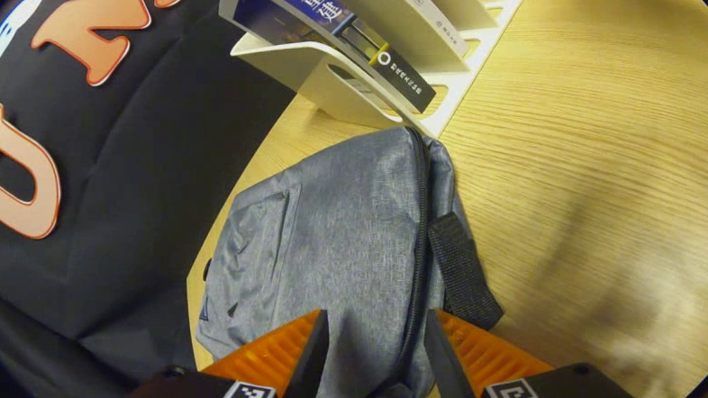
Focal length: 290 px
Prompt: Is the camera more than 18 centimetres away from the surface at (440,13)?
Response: yes

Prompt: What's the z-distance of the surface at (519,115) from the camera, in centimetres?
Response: 19.9 centimetres

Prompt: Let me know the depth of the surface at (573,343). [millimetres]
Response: 107 millimetres

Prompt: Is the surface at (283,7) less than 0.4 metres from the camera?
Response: yes

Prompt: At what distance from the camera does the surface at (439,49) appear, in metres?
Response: 0.235 metres

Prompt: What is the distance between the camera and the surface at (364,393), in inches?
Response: 5.4 inches

